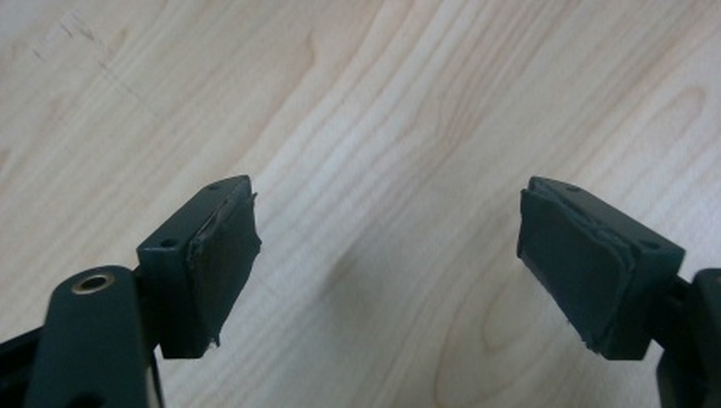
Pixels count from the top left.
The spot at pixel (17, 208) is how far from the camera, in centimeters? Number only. 16.9
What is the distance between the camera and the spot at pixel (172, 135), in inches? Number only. 6.3
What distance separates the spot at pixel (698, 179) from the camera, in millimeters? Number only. 107
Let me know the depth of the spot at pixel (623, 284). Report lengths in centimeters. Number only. 6.6
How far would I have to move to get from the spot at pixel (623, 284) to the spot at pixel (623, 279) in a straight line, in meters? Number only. 0.001
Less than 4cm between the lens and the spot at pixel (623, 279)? No
